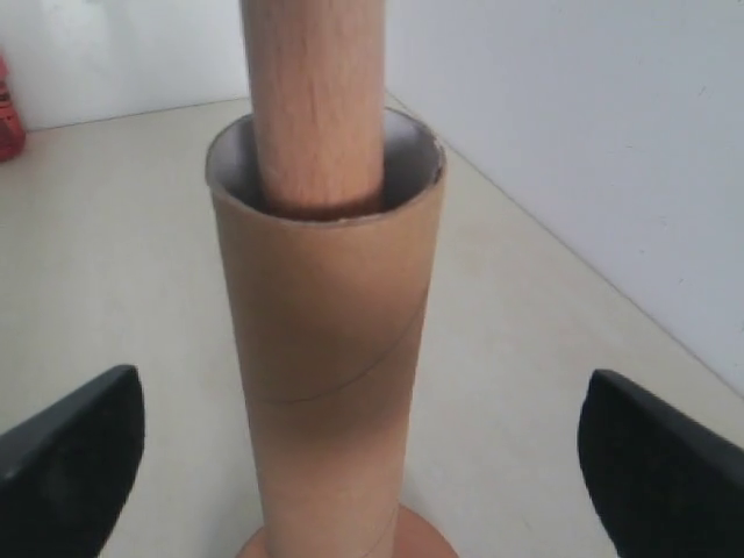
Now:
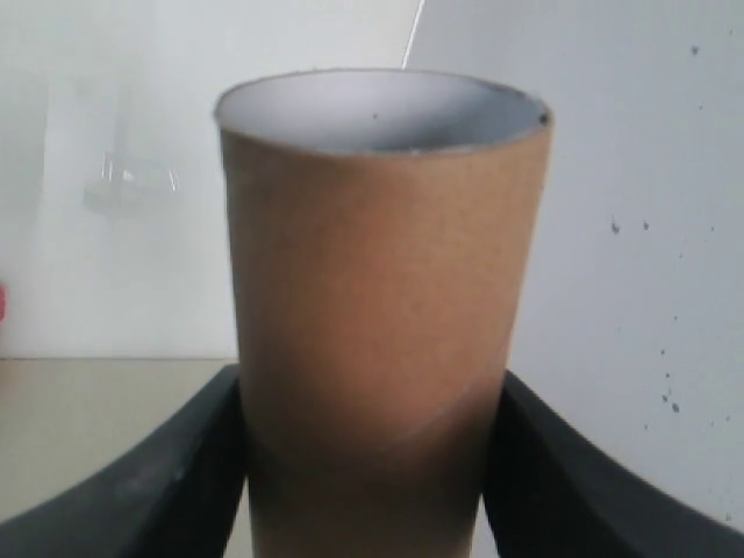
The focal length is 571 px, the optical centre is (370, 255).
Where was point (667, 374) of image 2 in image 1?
out of view
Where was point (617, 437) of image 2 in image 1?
out of view
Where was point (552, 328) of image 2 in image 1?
out of view
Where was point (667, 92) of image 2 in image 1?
out of view
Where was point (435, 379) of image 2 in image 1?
moved
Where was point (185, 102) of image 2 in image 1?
out of view
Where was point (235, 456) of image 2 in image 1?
on the gripper
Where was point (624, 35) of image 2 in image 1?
out of view
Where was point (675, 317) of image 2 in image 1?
out of view
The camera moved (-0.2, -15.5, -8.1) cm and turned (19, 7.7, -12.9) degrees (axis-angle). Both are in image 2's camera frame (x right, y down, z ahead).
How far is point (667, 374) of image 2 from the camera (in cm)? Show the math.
Match in image 1: out of view, so can't triangulate
Estimated depth ≈ 42.1 cm
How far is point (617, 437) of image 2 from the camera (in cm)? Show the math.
Match in image 1: out of view, so can't triangulate
Estimated depth ≈ 45.5 cm
